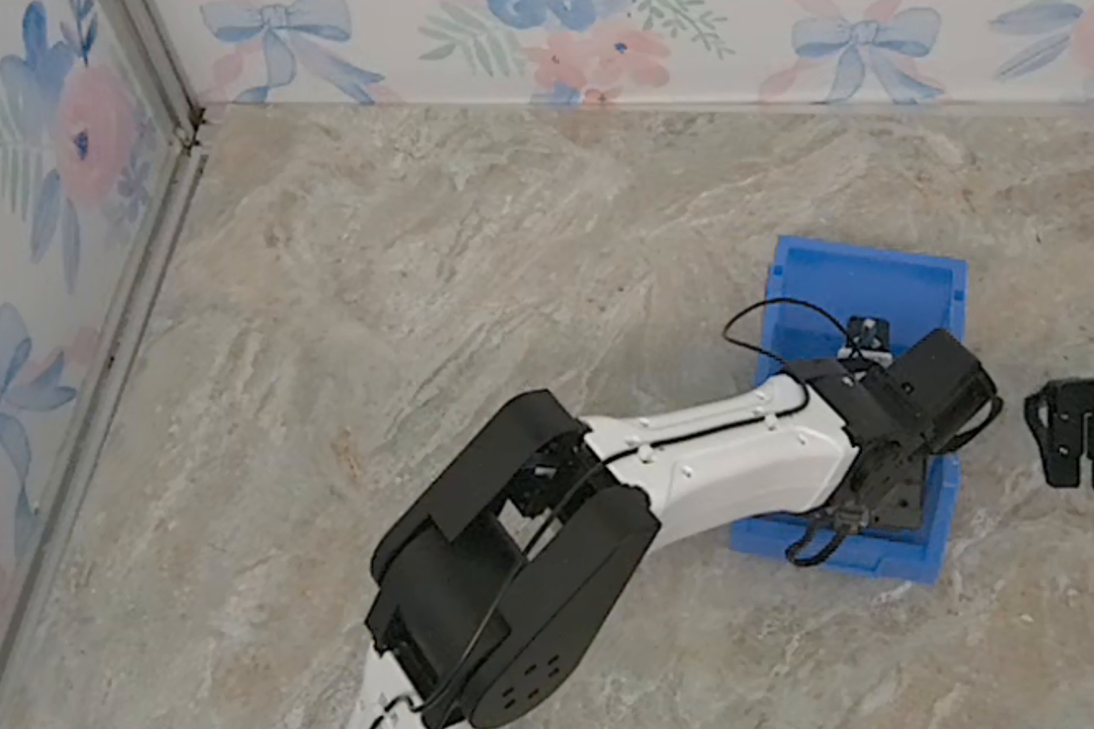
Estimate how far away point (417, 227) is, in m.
1.138
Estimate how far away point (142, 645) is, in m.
0.893
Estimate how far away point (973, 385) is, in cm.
77.7
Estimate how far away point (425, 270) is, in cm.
110.5
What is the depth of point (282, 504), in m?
0.963
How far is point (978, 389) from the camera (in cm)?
77.8
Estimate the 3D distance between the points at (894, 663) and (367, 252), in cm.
58.1
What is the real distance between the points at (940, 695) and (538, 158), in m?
0.608
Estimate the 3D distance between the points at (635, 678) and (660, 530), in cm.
39.6
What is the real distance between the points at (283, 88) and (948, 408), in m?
0.792
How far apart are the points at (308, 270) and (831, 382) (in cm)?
58.2
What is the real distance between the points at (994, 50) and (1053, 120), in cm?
9.2
